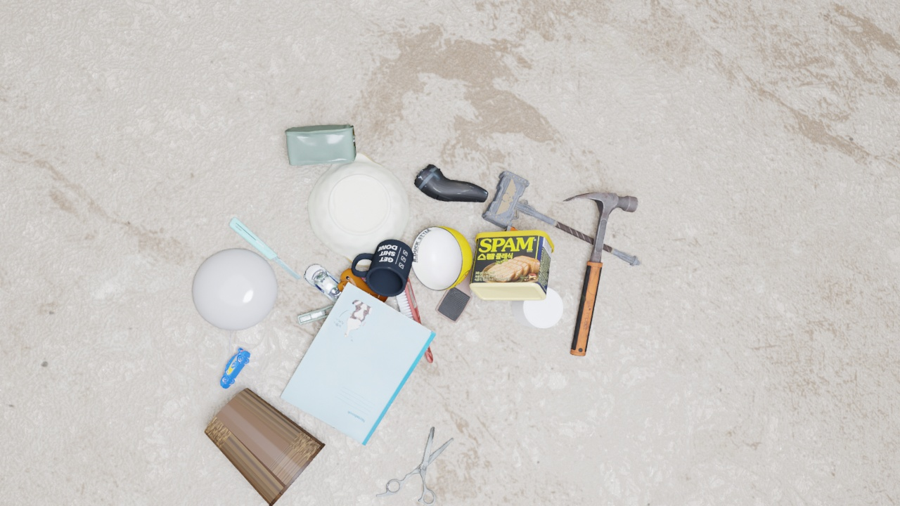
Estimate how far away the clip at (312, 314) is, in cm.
117.3
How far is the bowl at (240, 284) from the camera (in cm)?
114.8
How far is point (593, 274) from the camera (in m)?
1.198
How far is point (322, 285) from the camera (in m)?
1.166
